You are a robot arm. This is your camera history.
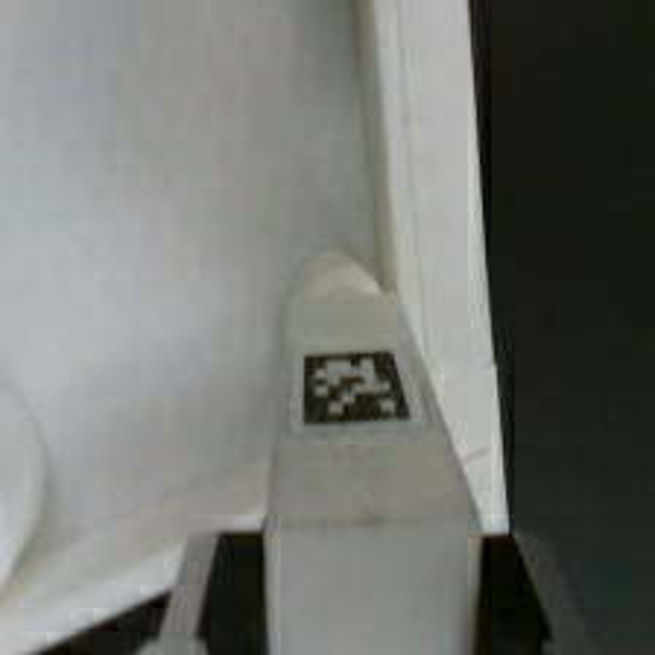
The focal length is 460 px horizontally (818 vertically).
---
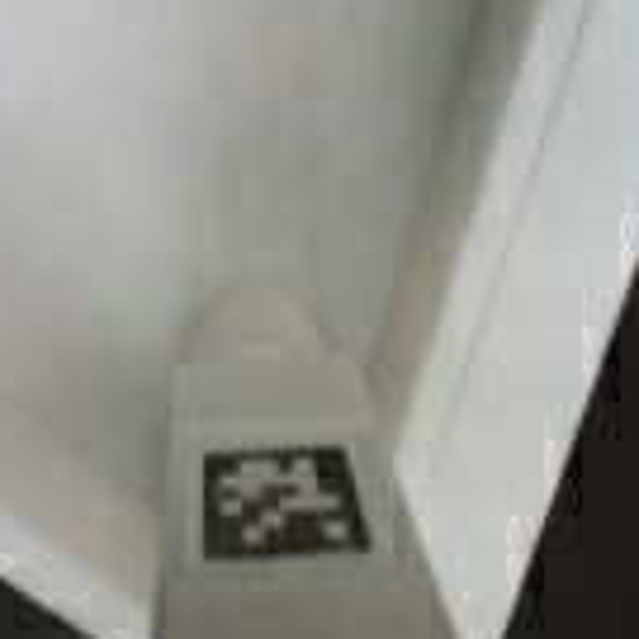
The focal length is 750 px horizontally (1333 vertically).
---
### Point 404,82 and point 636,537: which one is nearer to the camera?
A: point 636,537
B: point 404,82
B

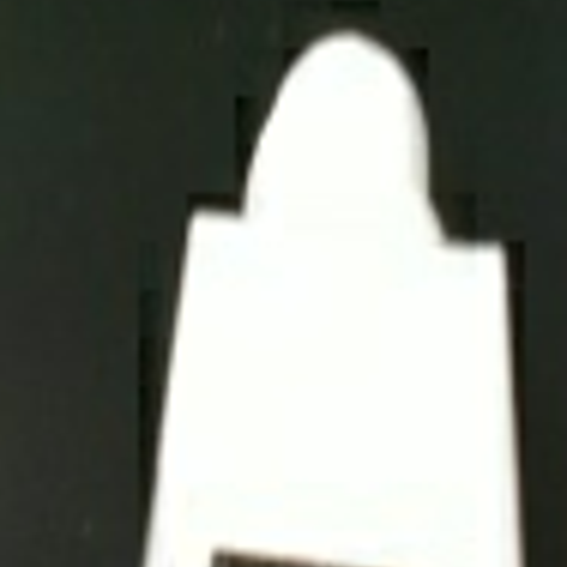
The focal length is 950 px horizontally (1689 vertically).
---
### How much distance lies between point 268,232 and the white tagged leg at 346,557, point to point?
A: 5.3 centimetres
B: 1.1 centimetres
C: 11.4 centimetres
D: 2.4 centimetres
D

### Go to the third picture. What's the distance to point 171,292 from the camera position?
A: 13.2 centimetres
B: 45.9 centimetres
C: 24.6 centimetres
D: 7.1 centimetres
A

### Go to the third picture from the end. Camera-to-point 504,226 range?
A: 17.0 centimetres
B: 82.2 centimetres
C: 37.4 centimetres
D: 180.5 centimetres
A

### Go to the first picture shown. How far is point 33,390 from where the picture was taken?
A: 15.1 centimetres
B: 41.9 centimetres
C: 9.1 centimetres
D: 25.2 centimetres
A

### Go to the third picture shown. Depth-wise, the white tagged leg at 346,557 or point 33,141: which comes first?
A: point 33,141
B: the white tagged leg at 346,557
B

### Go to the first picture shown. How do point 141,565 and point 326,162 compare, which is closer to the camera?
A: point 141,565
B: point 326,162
A

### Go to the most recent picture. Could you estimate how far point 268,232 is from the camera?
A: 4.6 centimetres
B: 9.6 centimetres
B

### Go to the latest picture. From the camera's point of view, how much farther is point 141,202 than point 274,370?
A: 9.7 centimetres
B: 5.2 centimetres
B

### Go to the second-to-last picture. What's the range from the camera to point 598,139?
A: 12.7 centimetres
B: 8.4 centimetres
A

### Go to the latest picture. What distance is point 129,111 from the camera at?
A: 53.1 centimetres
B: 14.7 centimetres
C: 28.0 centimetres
B

